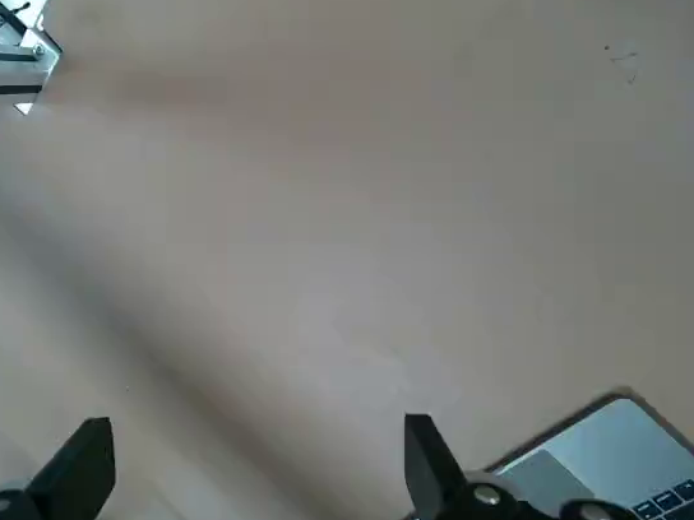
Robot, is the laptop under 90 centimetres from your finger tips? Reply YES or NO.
YES
